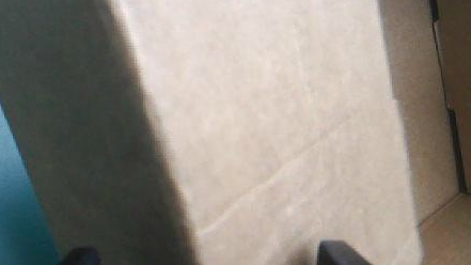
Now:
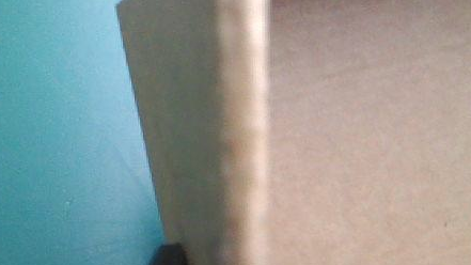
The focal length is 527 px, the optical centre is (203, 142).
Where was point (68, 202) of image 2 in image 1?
out of view
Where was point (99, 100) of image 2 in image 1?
out of view
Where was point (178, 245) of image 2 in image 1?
on the gripper
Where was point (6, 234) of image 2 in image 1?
out of view
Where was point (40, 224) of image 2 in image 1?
out of view
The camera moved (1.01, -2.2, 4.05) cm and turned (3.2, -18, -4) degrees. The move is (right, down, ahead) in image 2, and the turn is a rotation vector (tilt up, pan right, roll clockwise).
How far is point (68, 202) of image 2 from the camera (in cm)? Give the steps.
Match in image 1: out of view, so can't triangulate
Estimated depth ~ 28.2 cm
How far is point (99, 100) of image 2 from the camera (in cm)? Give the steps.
Match in image 1: out of view, so can't triangulate
Estimated depth ~ 30.0 cm
